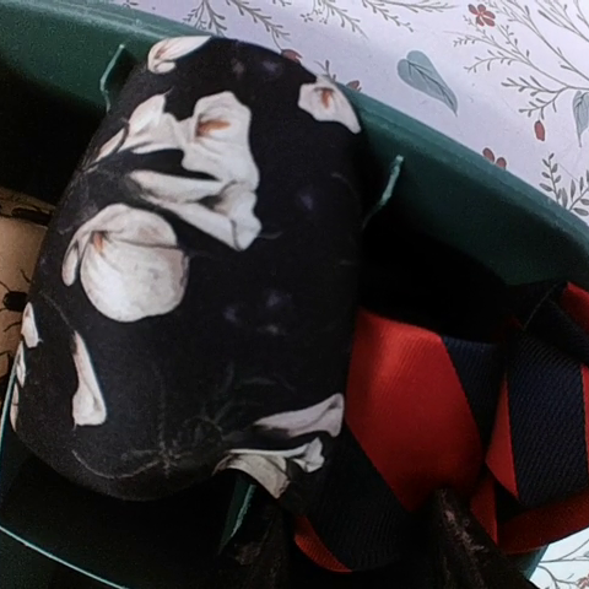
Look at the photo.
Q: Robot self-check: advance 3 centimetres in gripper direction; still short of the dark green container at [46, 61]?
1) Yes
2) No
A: 2) No
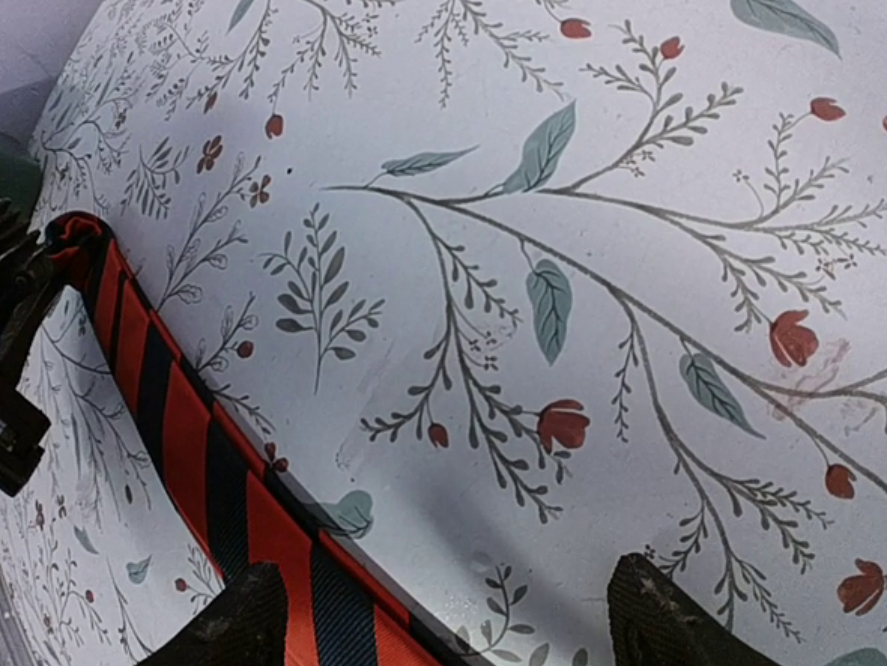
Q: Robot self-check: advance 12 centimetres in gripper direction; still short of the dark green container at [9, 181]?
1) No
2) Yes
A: 2) Yes
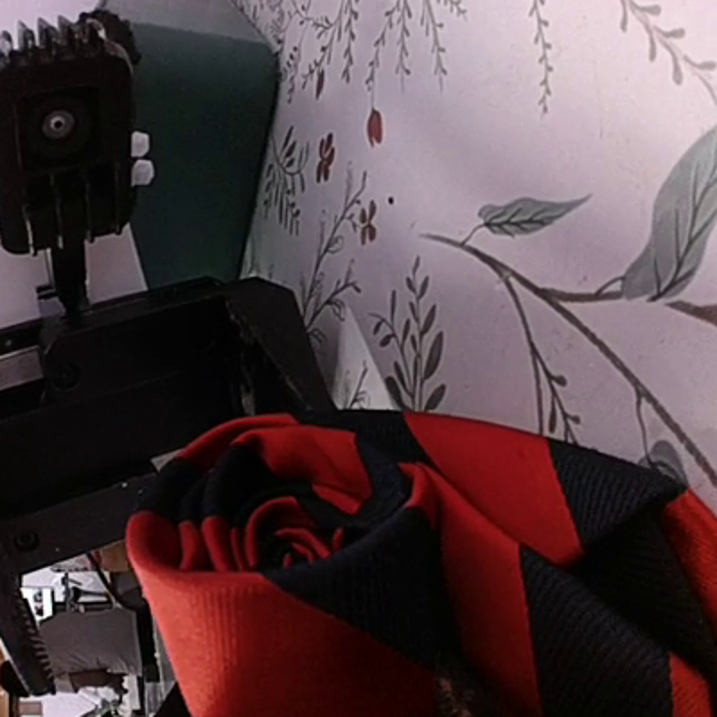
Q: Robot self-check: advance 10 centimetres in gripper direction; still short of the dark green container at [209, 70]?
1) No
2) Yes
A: 2) Yes
